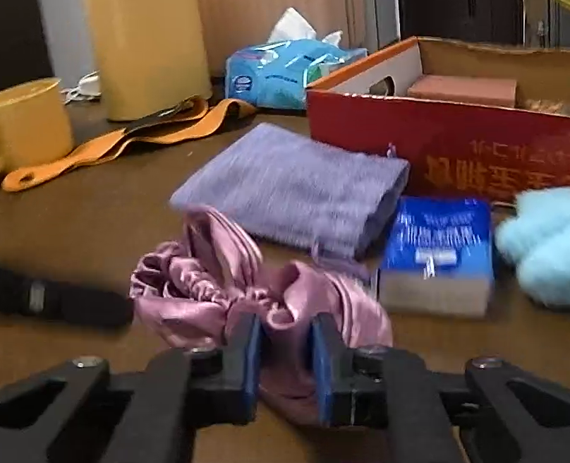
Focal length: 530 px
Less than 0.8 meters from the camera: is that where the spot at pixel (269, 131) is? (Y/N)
Y
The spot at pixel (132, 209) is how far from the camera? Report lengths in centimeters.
Its depth is about 38.7 centimeters.
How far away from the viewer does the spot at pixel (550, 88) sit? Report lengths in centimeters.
Maybe 45.5 centimeters.
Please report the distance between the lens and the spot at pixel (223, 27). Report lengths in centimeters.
Approximately 66.8 centimeters.
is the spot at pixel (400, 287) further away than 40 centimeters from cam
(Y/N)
N
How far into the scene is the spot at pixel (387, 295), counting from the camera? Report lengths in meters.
Close to 0.247 meters.
